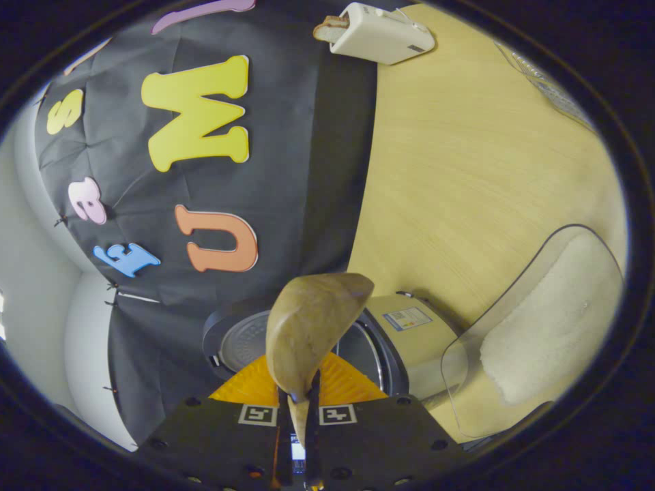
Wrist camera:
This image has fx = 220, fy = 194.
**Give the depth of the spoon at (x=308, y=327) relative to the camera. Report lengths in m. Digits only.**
0.081

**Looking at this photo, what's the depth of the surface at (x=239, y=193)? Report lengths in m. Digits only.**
0.620

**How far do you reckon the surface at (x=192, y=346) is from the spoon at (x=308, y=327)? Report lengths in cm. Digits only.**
110.3

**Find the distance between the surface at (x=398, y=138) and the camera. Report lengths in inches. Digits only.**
19.3

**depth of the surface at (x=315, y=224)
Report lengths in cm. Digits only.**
75.9

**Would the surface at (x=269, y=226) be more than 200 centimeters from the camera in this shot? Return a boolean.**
False

